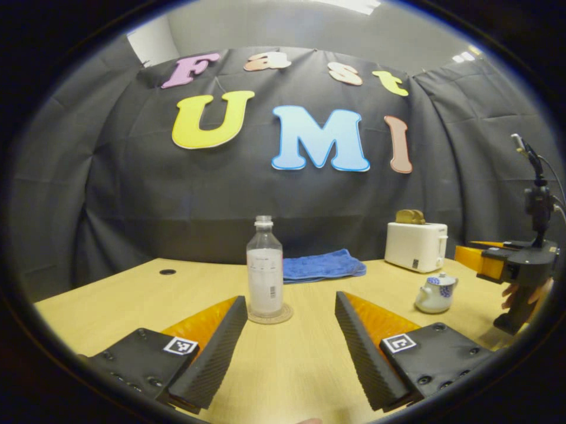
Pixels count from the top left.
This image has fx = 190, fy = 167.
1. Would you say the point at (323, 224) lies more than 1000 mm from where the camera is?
No.
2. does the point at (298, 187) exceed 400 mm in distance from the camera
Yes.
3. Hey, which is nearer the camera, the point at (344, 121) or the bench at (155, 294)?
bench at (155, 294)
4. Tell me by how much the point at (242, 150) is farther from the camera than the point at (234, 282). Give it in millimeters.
150
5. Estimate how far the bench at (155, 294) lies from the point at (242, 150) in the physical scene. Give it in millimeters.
592
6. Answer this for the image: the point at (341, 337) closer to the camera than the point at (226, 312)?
No.
